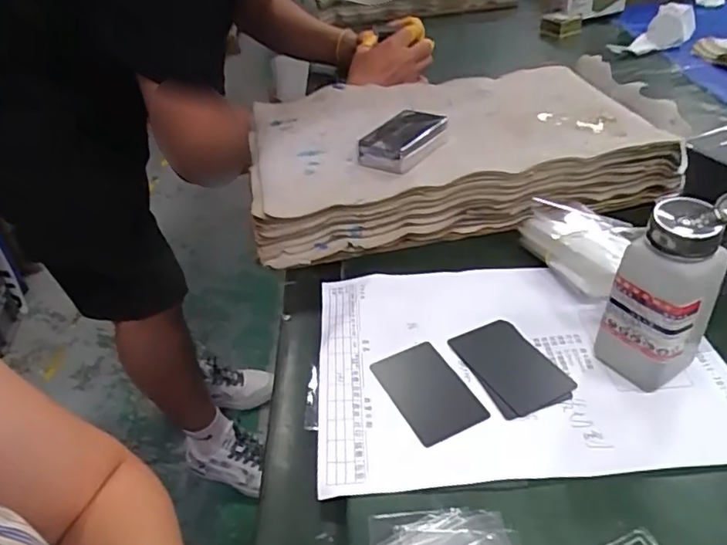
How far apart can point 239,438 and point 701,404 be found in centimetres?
99.5

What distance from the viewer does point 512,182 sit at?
542mm

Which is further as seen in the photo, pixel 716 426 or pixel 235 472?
pixel 235 472

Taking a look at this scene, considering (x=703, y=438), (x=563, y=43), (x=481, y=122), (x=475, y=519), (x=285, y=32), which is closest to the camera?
(x=475, y=519)

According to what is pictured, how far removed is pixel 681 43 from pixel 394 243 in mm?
853

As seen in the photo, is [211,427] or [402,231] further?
[211,427]

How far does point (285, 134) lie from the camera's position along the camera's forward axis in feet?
2.08

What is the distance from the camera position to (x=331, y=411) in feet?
1.33

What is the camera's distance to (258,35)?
41.85 inches

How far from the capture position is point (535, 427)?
0.39m

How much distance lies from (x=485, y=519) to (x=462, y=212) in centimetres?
30.1

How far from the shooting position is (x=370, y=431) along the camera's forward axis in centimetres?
39.2

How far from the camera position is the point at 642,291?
0.37 m

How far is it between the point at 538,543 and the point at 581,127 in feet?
1.36

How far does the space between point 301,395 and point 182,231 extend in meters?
1.72

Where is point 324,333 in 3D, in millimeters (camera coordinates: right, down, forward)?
(-32, 51, 470)

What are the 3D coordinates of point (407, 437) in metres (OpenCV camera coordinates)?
(0.030, 0.111, 0.385)

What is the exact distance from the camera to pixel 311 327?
0.49m

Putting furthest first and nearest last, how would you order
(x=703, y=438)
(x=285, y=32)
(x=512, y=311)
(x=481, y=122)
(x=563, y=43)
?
(x=563, y=43) > (x=285, y=32) > (x=481, y=122) > (x=512, y=311) > (x=703, y=438)

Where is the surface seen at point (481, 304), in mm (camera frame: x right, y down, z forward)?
(101, 27, 485)

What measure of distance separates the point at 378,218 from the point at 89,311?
692mm

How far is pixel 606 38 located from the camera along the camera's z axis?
3.823ft

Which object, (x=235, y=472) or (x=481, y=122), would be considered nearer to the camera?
(x=481, y=122)
